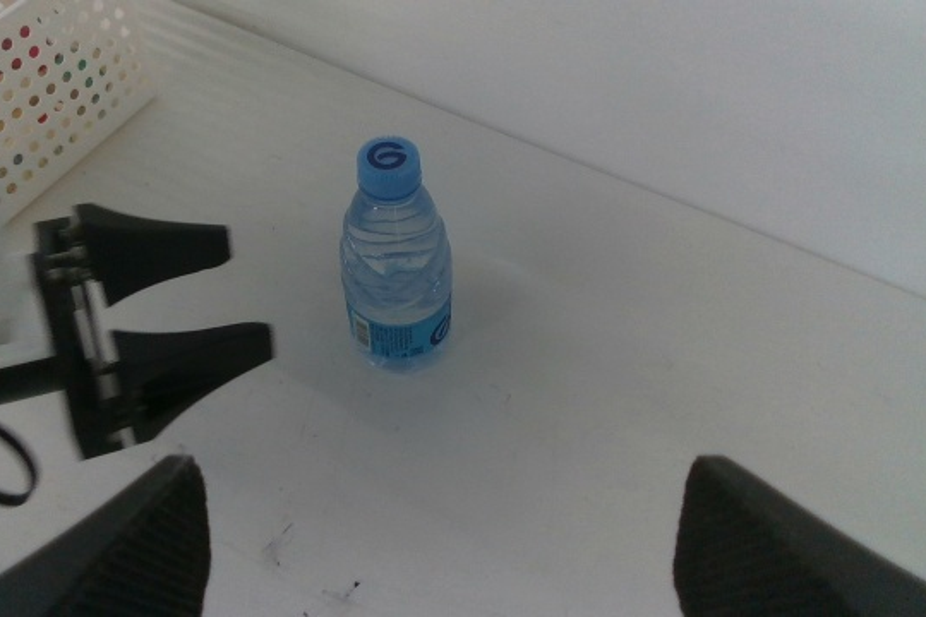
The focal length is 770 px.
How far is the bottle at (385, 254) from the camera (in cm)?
42.4
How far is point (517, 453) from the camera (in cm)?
45.9
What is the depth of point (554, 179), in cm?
58.7
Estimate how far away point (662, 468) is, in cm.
45.1
